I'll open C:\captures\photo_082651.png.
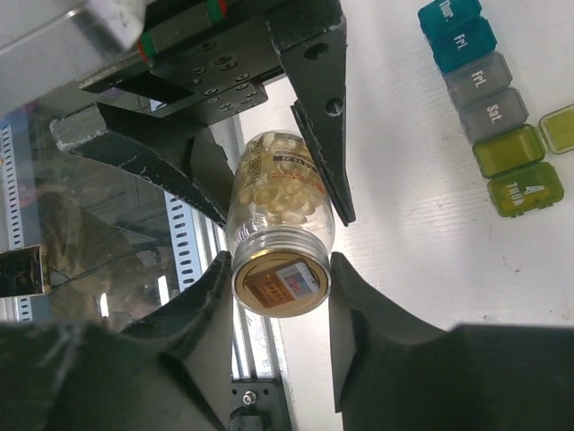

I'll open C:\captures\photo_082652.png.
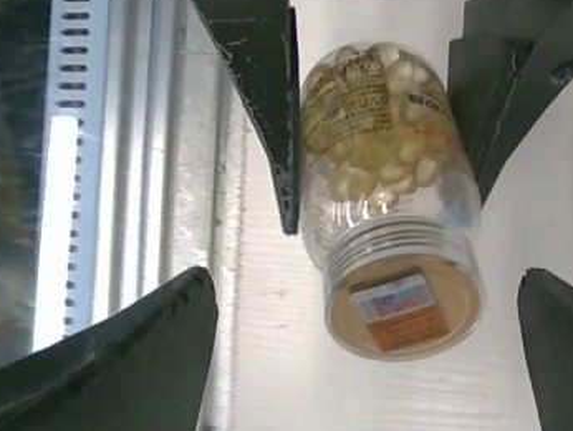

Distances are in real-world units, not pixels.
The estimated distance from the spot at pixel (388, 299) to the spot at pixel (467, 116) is 67 millimeters.
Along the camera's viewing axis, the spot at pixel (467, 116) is 187 millimeters out.
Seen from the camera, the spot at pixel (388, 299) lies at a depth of 151 millimeters.
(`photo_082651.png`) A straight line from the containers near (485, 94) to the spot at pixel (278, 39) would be 213 millimeters long.
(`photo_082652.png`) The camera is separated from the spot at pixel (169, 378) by 118 millimeters.
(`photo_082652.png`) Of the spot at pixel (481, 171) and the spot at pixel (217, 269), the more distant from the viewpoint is the spot at pixel (217, 269).
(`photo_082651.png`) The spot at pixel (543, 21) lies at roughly 253 millimeters from the camera.
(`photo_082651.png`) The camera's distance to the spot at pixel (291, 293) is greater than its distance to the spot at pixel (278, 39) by 41 millimeters.
